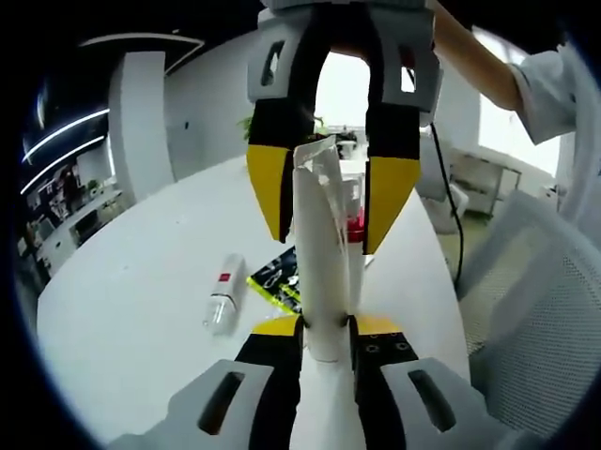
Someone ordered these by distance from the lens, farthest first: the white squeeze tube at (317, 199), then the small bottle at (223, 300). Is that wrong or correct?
wrong
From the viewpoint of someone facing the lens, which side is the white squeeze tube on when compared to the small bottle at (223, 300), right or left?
left
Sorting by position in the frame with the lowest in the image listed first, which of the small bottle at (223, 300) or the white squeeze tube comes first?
the small bottle
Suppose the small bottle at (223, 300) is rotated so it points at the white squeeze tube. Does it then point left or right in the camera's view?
right
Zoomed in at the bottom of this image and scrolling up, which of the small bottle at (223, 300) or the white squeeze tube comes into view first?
the small bottle
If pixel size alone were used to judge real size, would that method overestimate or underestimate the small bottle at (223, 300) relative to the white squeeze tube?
underestimate
